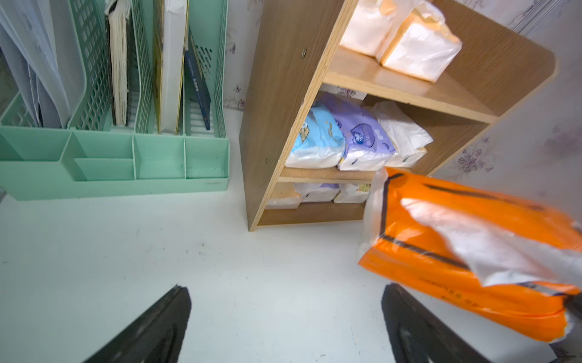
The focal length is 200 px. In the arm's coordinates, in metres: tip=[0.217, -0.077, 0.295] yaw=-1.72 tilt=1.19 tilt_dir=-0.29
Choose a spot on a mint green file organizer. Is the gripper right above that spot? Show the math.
Mint green file organizer: at (125, 176)
Spot straight below the gripper: (221, 340)
Gap right in the picture ≈ -0.222 m
Gap up in the picture ≈ 0.224 m
Picture right, in the arm's axes = (cos(yaw), sin(yaw)) = (cos(-1.72), sin(-1.72)) = (-0.149, -0.989)
Picture up, in the arm's axes = (-sin(yaw), cos(yaw)) = (0.989, -0.149)
Move = gap right * picture right + gap up * picture up = -0.222 * (-0.149, -0.989) + 0.224 * (0.989, -0.149) = (0.255, 0.186) m
Goal = tip + move = (0.217, -0.077) + (0.255, 0.186) = (0.472, 0.109) m
Length of the move = sqrt(0.255^2 + 0.186^2) = 0.316 m
Lined up (within 0.02 m)? 0.316 >= 0.02, so no
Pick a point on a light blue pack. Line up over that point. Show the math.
Light blue pack: at (318, 141)
Spot straight below the gripper: (221, 340)
Gap right in the picture ≈ 0.070 m
Gap up in the picture ≈ 0.205 m
Picture right, in the arm's axes = (cos(yaw), sin(yaw)) = (cos(-1.72), sin(-1.72)) = (-0.149, -0.989)
Picture up, in the arm's axes = (-sin(yaw), cos(yaw)) = (0.989, -0.149)
Move = gap right * picture right + gap up * picture up = 0.070 * (-0.149, -0.989) + 0.205 * (0.989, -0.149) = (0.192, -0.100) m
Goal = tip + move = (0.217, -0.077) + (0.192, -0.100) = (0.409, -0.177) m
Length of the move = sqrt(0.192^2 + (-0.100)^2) = 0.216 m
Lined up before moving (within 0.02 m)? 0.216 >= 0.02, so no
